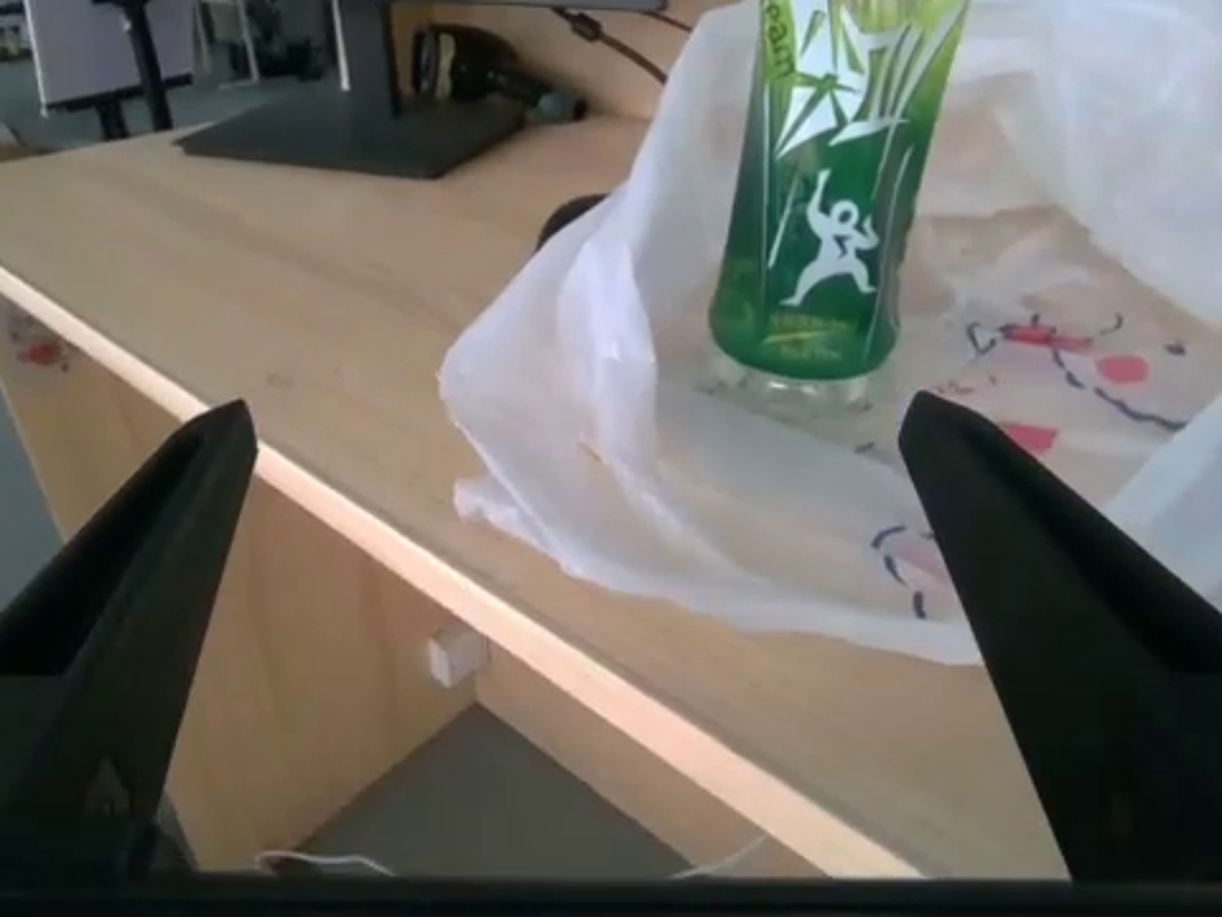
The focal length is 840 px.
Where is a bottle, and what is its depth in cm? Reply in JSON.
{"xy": [859, 54], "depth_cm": 23.7}
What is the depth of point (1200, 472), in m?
0.17
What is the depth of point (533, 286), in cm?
26.2
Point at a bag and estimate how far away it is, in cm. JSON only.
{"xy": [1123, 306], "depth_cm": 34.2}
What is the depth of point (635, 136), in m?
0.64
